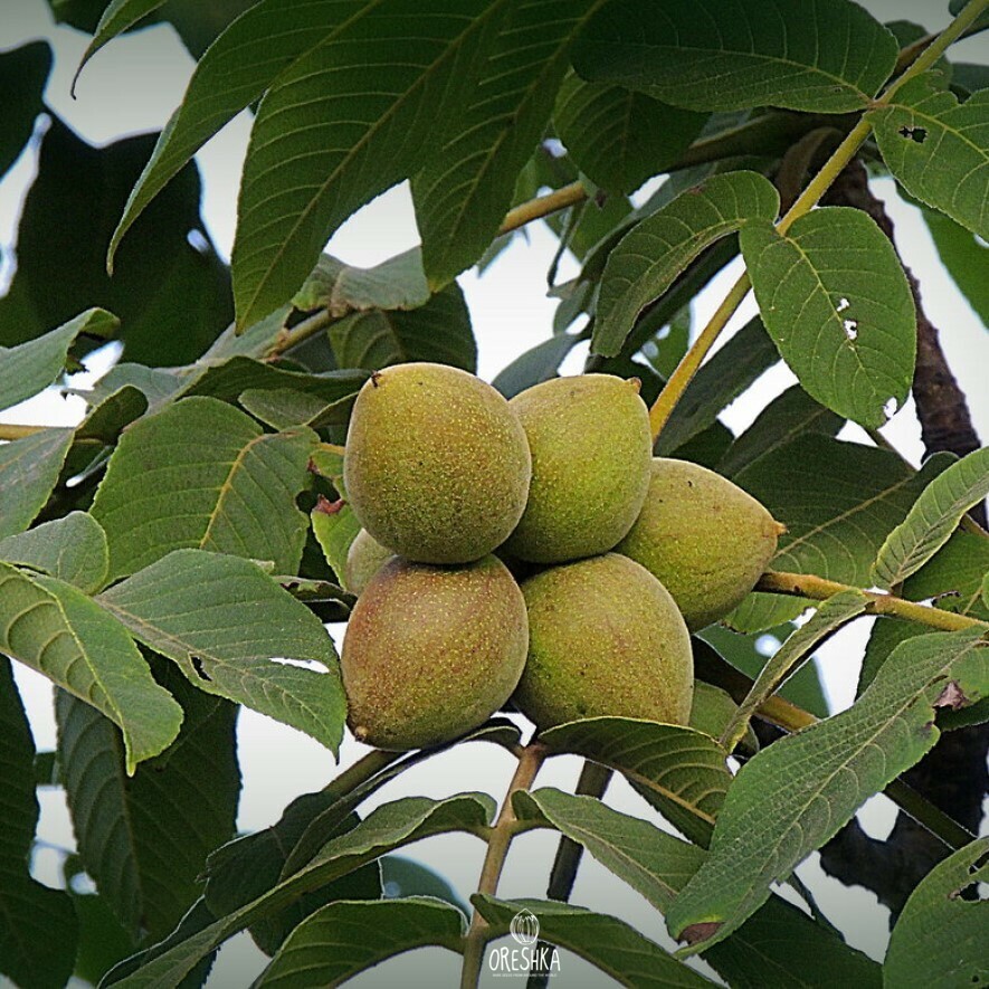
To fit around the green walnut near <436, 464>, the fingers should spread 0.046 meters.
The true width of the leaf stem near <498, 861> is 0.004 meters.
